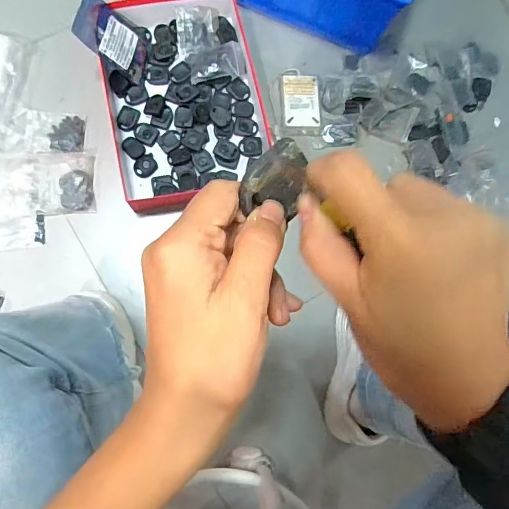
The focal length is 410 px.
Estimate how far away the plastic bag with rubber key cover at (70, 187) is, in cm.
64.1
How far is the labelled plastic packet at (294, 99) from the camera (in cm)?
69.2
